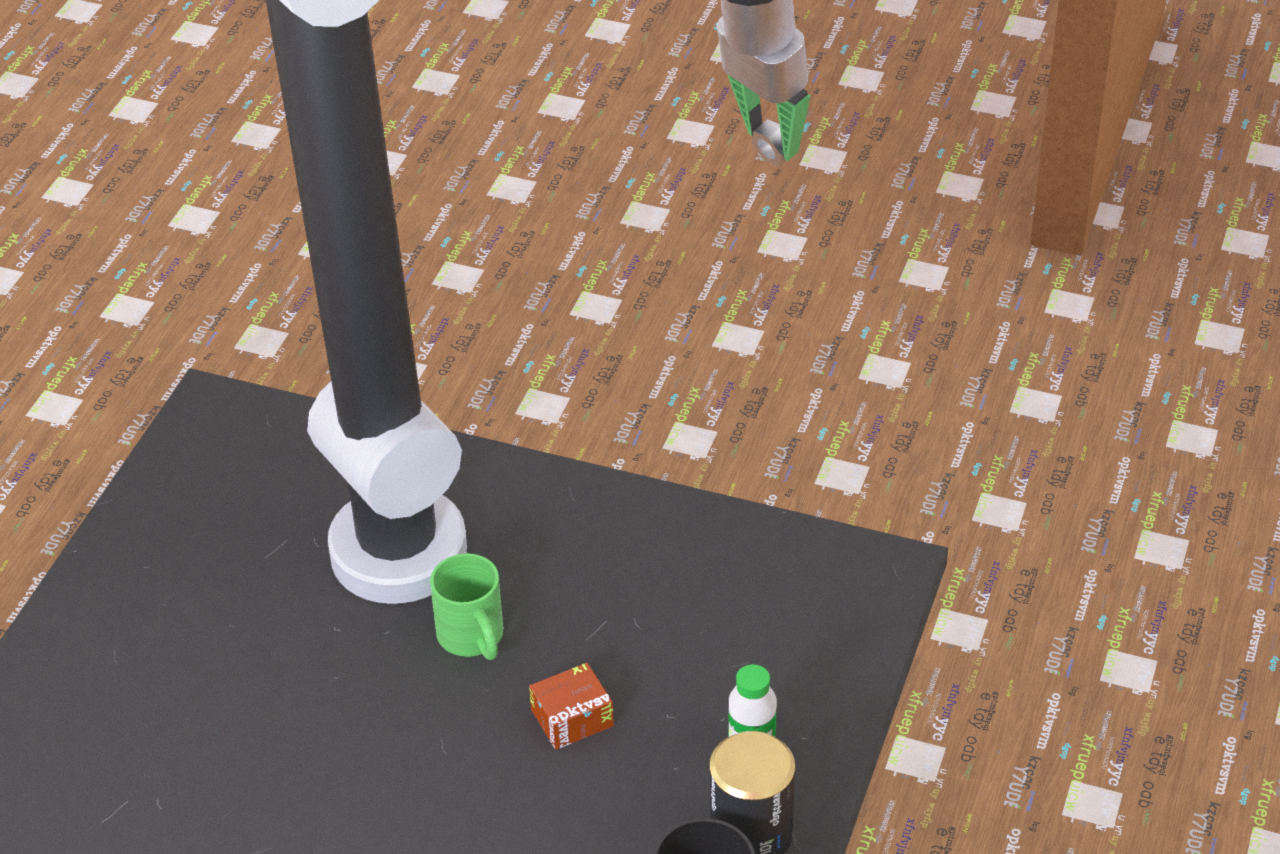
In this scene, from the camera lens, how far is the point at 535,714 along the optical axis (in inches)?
91.61

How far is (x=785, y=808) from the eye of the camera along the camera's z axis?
7.080ft

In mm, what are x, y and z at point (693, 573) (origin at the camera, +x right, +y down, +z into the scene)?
(53, 145, 2456)

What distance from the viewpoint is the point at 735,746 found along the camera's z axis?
2.163m

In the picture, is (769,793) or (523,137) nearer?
(769,793)

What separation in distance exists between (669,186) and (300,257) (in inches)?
25.54

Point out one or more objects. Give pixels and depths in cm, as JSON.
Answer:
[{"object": "box", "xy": [571, 705], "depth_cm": 229.2}, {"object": "mug", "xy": [467, 605], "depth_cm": 233.5}]

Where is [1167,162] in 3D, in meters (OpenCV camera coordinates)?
(0.920, -0.461, 4.316)

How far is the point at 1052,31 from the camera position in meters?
4.599

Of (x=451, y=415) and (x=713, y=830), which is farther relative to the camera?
(x=451, y=415)

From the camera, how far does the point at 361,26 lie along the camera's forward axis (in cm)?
200.8

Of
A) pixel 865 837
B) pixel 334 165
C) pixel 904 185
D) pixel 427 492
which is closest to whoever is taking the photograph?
pixel 334 165

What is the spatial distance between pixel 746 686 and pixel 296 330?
198.8 cm

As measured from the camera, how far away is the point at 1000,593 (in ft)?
11.852

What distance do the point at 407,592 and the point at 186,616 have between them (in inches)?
8.63

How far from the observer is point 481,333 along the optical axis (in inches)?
158.95

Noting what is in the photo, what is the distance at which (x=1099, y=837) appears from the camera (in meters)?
3.301

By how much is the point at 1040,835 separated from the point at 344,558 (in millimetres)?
1271
